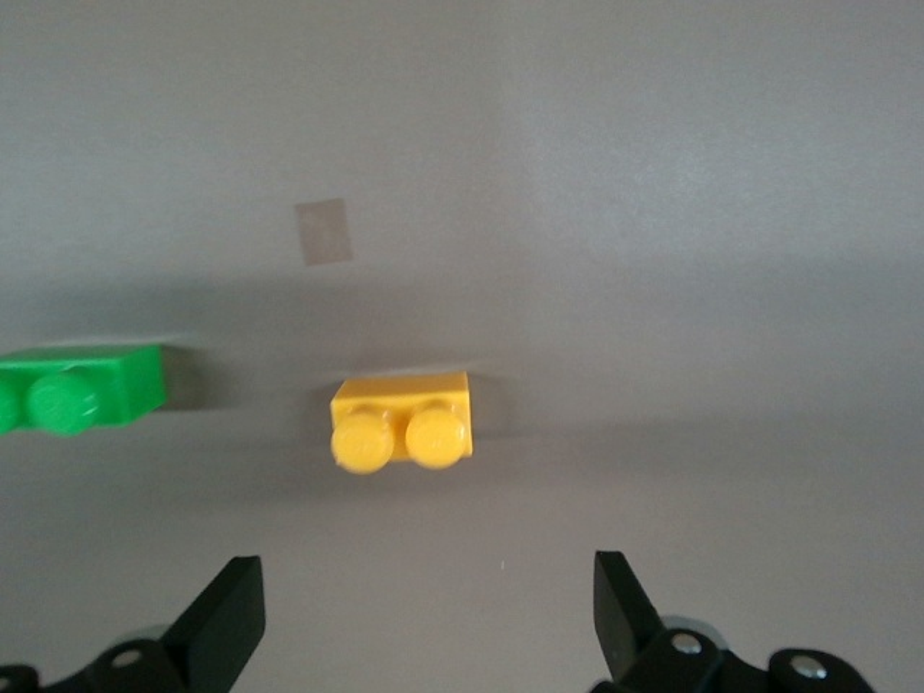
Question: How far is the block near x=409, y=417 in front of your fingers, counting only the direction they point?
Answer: Around 9.0 centimeters to go.

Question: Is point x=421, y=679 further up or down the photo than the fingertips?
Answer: In the photo, point x=421, y=679 appears further down.

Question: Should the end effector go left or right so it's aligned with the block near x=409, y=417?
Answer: left

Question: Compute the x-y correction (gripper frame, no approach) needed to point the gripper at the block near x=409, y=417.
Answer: It's 1.6 centimeters left and 2.5 centimeters up.

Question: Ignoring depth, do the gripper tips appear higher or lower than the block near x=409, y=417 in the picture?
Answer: The gripper tips are lower in the picture.

